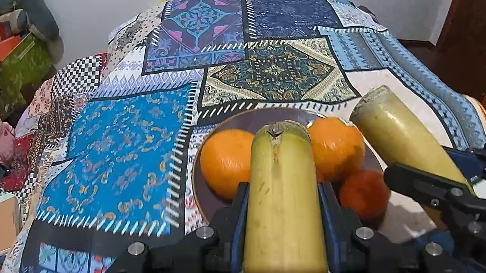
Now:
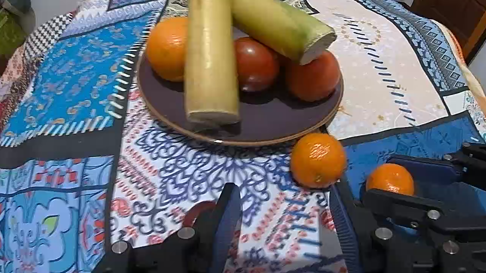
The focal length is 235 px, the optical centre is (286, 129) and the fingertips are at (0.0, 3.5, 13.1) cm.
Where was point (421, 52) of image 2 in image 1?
[457, 141]
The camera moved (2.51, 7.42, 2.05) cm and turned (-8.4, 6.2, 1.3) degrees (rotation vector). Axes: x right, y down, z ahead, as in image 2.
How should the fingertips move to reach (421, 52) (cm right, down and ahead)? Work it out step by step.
Same point in image 1: (457, 141)
Lens distortion: too large to triangulate
Depth by eye ≈ 26.5 cm
Right of the camera ≈ 18.2 cm
Down from the camera ≈ -10.3 cm
From the fingertips = (right, down, depth) - fingertips = (18.2, -10.3, 26.5) - (0.0, 3.5, 13.1) = (18.2, -13.8, 13.4) cm
Between the fingers? no
